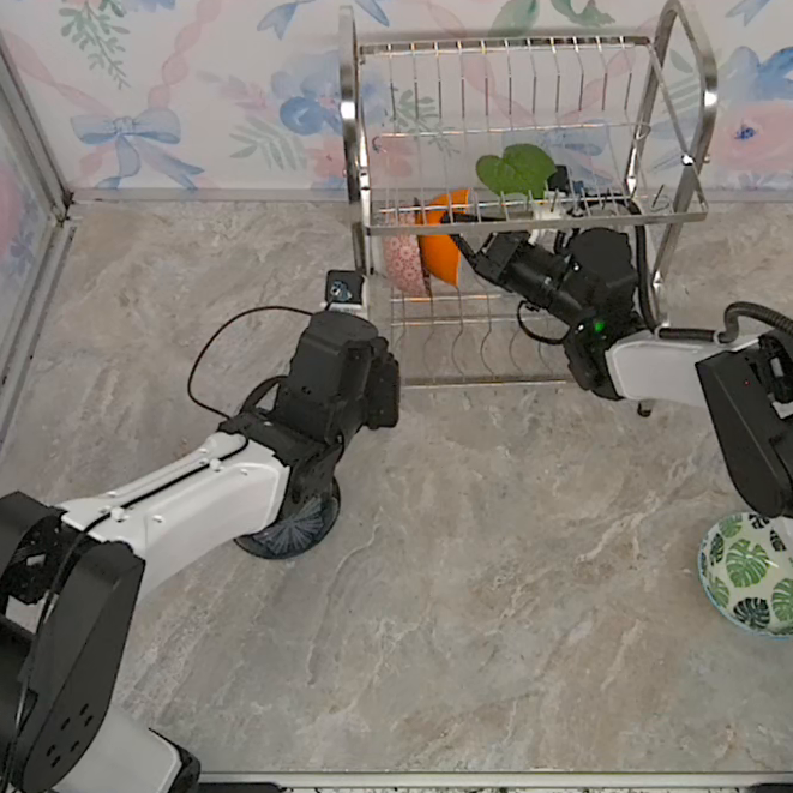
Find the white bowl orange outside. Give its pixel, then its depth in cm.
(440, 253), 99.6 cm
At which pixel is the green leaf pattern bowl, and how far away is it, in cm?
(745, 568), 89.6 cm
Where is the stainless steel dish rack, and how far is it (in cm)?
(449, 145), 120.8 cm
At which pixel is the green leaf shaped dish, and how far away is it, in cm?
(524, 167), 87.5 cm
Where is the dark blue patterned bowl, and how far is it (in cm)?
(304, 522), 91.1 cm
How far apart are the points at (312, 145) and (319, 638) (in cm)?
63.1
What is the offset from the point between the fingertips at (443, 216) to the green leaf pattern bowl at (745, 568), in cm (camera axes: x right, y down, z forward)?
30.1, 36.0, -10.0
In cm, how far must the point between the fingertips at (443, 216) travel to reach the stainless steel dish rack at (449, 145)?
23.9
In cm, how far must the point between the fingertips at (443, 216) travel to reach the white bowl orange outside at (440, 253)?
4.1
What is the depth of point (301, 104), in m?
1.156
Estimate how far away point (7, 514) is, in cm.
48.3
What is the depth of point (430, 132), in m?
1.197
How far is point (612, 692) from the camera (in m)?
0.832
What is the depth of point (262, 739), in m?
0.804
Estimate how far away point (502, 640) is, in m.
0.860
